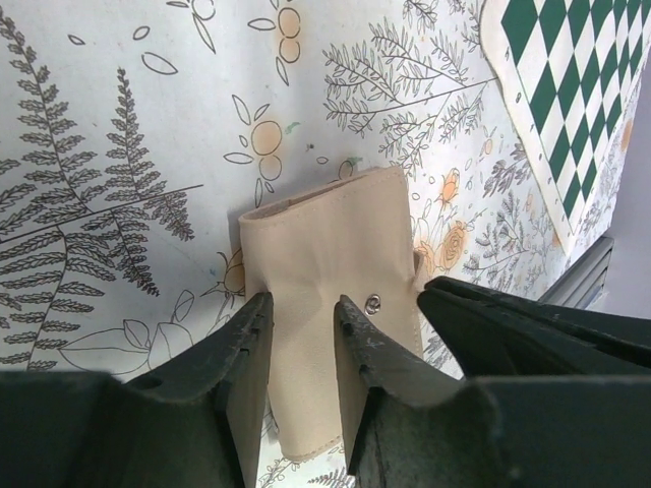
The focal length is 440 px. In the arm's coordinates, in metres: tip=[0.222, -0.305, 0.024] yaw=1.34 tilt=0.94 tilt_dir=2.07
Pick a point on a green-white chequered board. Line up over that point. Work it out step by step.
Green-white chequered board: at (566, 46)
Spot straight below the gripper: (289, 299)
Error right in the image ≈ 0.276 m
Error up in the image ≈ 0.109 m
Image right, in the arm's axes = (cos(yaw), sin(yaw)) = (cos(1.34), sin(1.34)) = (0.229, 0.973)
Image up, in the arm's axes = (-sin(yaw), cos(yaw)) = (-0.973, 0.229)
Move = error right · image right + error up · image up = 0.276 · (0.229, 0.973) + 0.109 · (-0.973, 0.229) = (-0.043, 0.294) m
Target = tip + move = (0.222, -0.305) + (-0.043, 0.294) = (0.179, -0.011) m
Distance to move = √((-0.043)² + 0.294²) = 0.297 m
Lined up before the move (within 0.02 m)? 0.297 ≥ 0.02, so no
